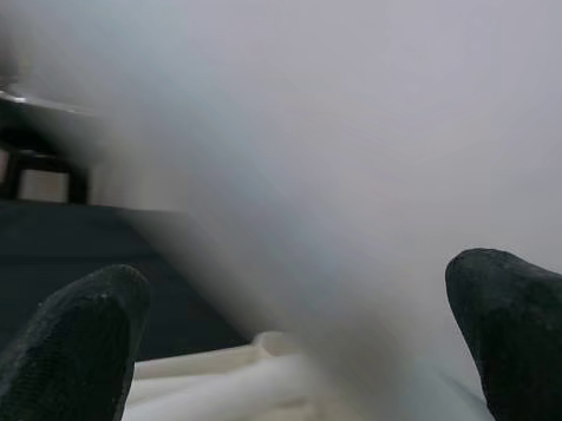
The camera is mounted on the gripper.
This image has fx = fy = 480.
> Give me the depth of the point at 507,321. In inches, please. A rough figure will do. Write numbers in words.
Three inches.
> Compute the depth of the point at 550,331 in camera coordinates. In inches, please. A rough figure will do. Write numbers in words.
Three inches.
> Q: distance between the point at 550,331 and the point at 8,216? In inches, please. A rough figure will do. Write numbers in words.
Thirty-one inches.
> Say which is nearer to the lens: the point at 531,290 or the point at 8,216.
The point at 531,290.
